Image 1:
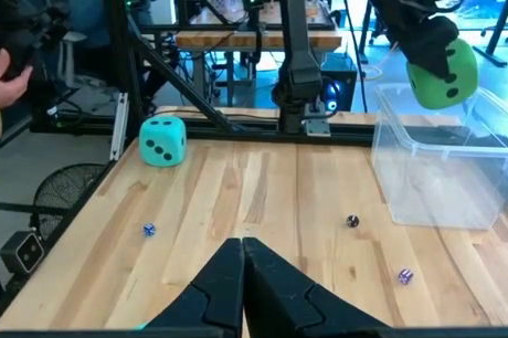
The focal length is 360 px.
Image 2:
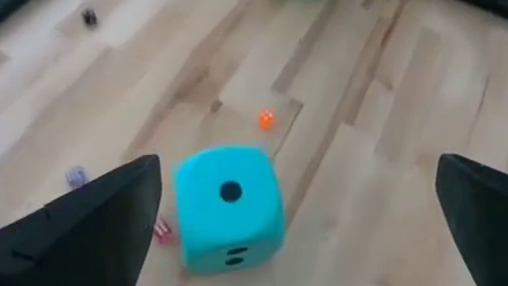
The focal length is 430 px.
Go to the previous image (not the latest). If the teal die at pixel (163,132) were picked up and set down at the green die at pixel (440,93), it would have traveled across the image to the right.
